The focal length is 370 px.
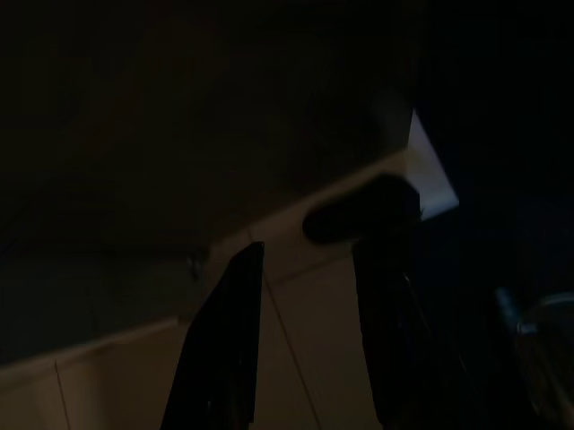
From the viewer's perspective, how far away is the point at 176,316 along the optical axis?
2.298ft

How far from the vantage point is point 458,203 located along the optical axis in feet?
2.173

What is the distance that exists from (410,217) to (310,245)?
198 mm

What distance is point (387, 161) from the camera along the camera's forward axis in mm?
697

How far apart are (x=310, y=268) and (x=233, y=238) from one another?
0.582 ft

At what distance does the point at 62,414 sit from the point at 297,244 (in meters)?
0.733

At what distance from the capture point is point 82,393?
34.58 inches

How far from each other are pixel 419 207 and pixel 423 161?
0.089m

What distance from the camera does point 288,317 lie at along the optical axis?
0.727 meters

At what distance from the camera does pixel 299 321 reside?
2.358 ft

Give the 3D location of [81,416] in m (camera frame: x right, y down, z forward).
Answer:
(-0.502, 0.490, 0.871)

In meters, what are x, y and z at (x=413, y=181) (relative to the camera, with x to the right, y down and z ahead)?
(0.233, -0.060, 0.685)

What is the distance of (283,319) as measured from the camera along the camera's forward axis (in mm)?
729

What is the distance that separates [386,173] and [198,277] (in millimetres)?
453

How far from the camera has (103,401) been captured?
860 millimetres

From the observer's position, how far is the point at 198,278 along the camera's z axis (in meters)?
0.799

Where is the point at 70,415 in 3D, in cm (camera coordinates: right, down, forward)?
(-53.4, 49.3, 88.1)

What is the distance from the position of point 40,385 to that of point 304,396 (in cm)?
69.9
